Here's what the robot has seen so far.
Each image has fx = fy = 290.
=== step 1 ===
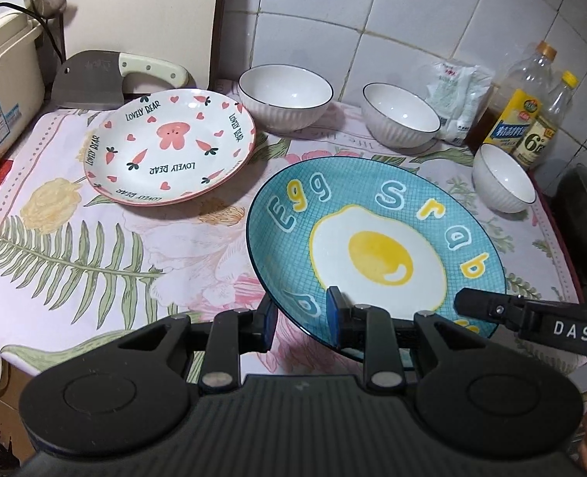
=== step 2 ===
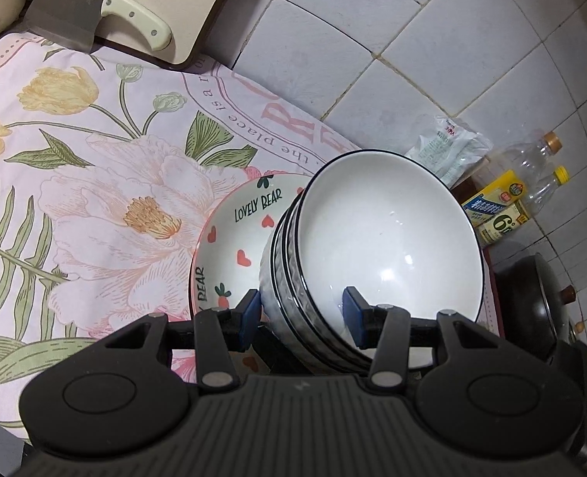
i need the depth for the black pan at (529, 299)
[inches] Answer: Roughly 16.0 in
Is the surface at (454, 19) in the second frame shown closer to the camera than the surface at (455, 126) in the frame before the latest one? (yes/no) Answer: Yes
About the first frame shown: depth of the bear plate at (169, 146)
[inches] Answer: Roughly 11.9 in
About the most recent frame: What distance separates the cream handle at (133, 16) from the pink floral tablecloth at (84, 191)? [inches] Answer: Roughly 8.3 in
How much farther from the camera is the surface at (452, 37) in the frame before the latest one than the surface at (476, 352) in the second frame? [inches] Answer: 9.4 in
